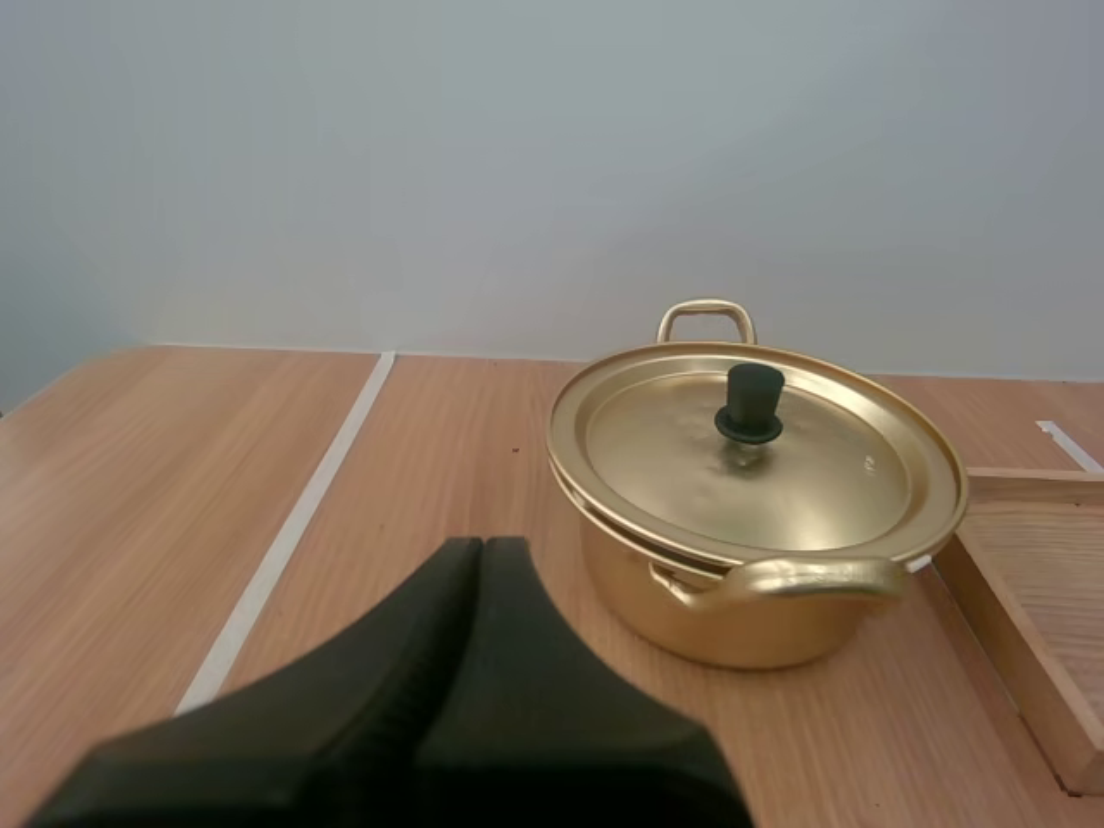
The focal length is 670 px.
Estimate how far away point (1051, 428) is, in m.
0.434
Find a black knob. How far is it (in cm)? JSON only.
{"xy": [749, 421], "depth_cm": 27.8}
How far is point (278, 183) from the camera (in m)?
0.442
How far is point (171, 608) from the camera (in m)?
0.291
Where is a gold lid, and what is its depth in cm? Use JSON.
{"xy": [859, 478], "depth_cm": 26.7}
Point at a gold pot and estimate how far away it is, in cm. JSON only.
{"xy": [761, 492], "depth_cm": 25.7}
